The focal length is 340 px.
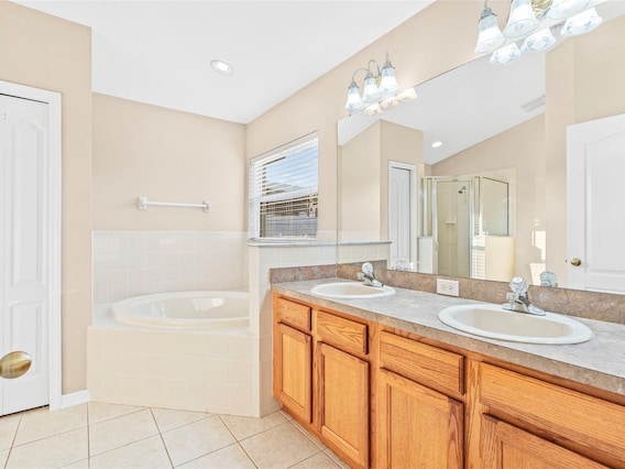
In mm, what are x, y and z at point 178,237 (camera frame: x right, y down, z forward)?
(-1357, 27, 3454)

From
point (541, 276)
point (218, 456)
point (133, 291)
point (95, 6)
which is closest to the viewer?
point (541, 276)

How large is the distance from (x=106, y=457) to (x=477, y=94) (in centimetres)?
263

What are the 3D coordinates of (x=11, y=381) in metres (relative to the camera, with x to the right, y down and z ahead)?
(-1.87, 0.91, 2.12)

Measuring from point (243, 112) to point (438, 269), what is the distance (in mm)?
2677

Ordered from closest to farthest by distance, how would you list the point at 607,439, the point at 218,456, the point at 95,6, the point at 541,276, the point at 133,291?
the point at 607,439 → the point at 541,276 → the point at 218,456 → the point at 95,6 → the point at 133,291

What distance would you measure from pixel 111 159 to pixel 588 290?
357cm

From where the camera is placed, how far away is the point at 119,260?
10.3 feet

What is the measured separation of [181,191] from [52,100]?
1.43 metres

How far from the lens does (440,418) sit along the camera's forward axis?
1143 millimetres

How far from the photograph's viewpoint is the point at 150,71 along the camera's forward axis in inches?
109

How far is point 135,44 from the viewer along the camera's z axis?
2.43 meters

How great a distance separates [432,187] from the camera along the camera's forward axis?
73.6 inches

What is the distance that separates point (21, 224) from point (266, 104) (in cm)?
219

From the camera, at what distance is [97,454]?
1.73 m

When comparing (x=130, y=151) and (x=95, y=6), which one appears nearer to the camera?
(x=95, y=6)

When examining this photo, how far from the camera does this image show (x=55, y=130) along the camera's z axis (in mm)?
2168

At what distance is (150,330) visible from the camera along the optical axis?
2198 mm

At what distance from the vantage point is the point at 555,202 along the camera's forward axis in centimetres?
140

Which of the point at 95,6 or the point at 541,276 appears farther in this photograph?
the point at 95,6

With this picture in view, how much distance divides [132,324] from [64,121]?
4.59ft

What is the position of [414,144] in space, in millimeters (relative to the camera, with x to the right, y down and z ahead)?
(595, -524, 1964)

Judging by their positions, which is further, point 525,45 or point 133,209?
point 133,209
